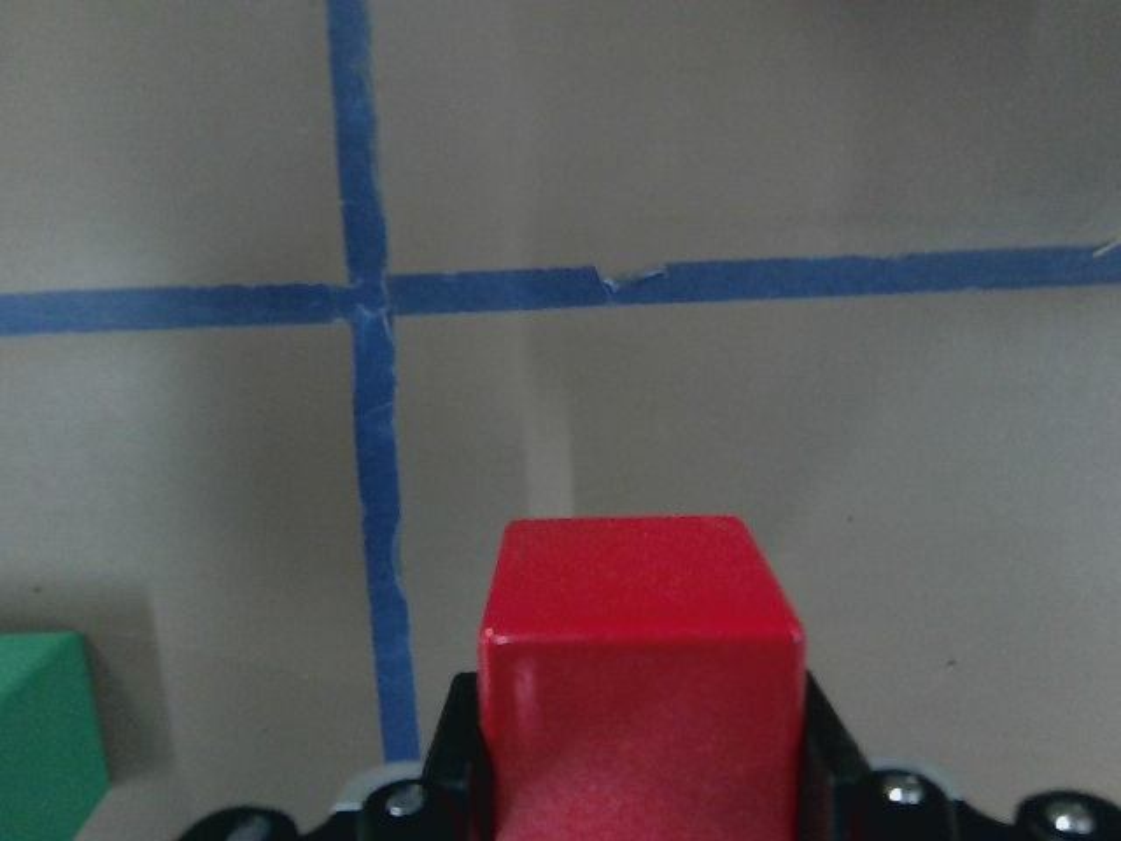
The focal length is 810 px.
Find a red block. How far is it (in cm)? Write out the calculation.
Position in the image: (643, 649)
Opposite edges: (479, 678), (803, 678)
Size in the image = 803 − 479 = 324 px
True size ≈ 5.0 cm
Depth = focal length × true size ÷ size in the image = 810 × 5.0 ÷ 324 = 12.5 cm
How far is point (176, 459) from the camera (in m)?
0.18
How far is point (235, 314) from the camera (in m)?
0.18
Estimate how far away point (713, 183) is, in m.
0.17
